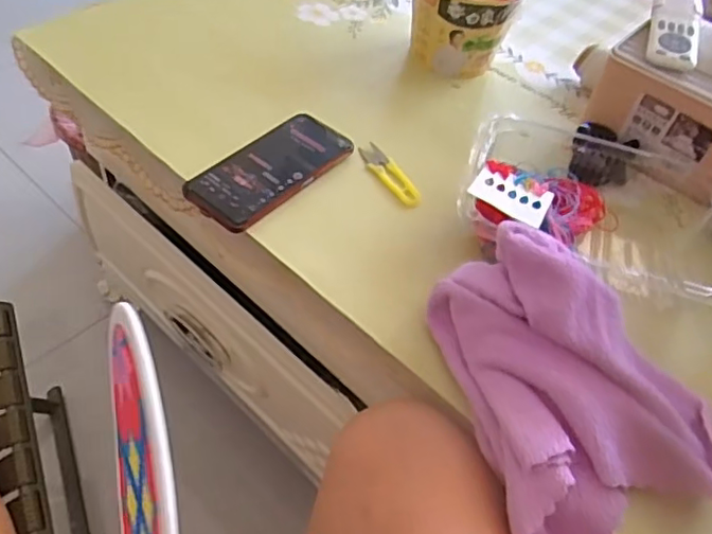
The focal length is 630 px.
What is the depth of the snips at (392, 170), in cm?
61.7
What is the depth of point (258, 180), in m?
0.596
